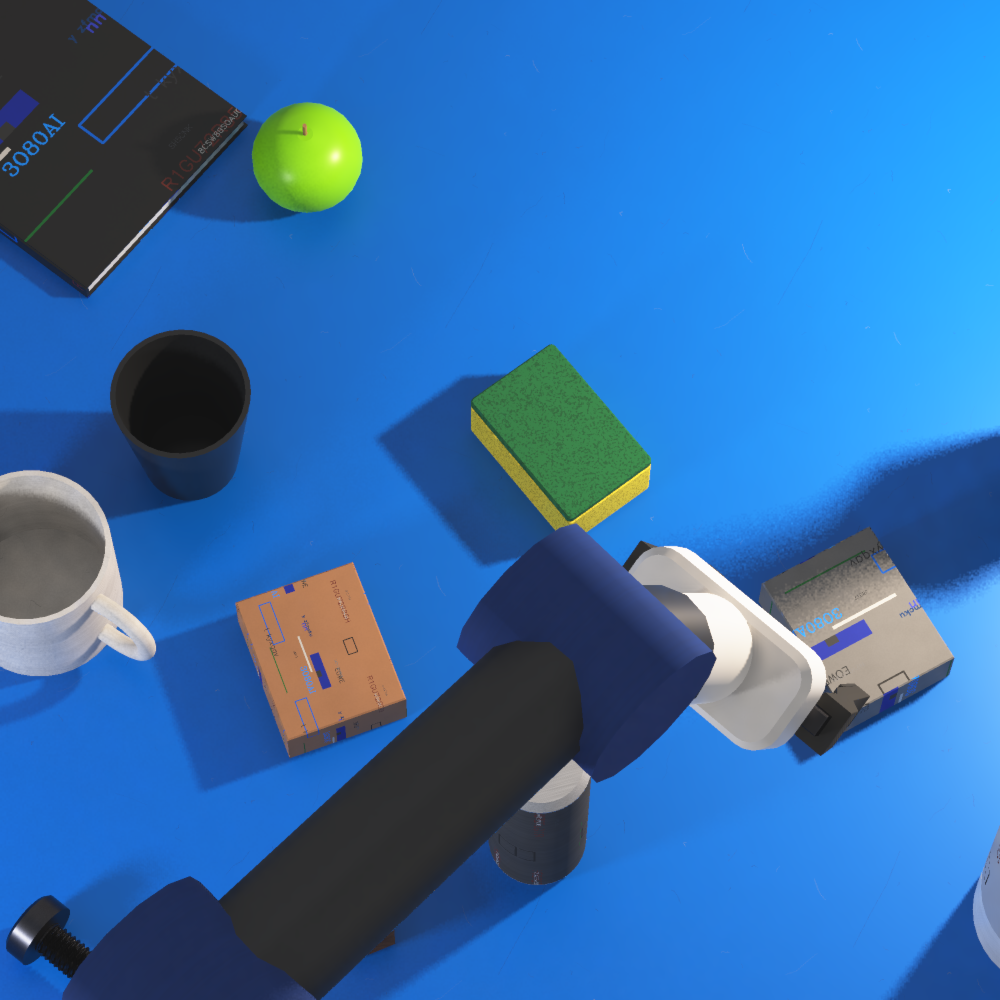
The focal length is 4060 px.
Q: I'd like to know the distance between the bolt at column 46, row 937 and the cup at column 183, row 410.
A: 1.1 feet
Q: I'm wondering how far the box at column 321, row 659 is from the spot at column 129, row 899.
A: 0.5 feet
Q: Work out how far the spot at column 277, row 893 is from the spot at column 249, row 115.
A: 3.0 feet
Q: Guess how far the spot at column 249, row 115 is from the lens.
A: 7.8 feet
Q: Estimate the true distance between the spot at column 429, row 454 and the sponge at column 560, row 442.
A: 0.3 feet
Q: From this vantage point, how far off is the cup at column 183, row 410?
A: 7.5 feet
